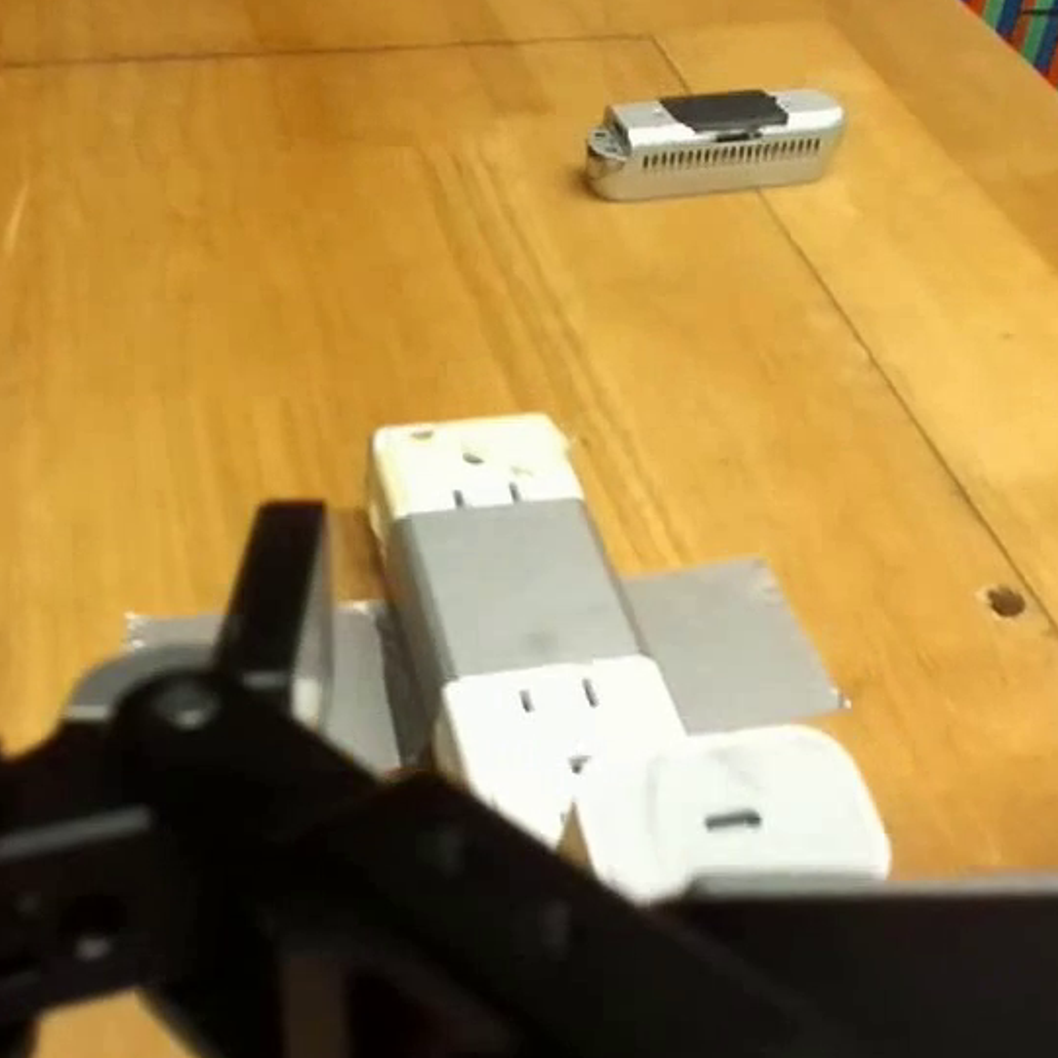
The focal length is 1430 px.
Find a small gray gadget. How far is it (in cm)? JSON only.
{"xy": [682, 145], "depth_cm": 45.5}
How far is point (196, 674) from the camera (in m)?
0.11
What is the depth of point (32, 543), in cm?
33.4
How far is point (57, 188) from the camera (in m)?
0.45
